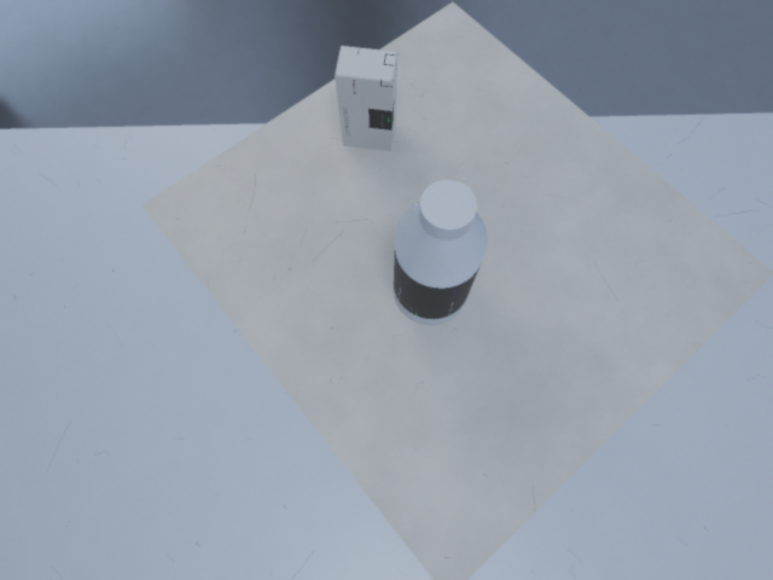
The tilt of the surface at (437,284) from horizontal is 89°.
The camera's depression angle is 69°.
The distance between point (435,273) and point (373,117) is 16.3 centimeters.
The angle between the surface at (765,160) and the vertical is 90°.
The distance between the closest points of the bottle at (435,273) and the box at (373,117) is 9.8 centimeters.
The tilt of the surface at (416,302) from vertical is 0°.
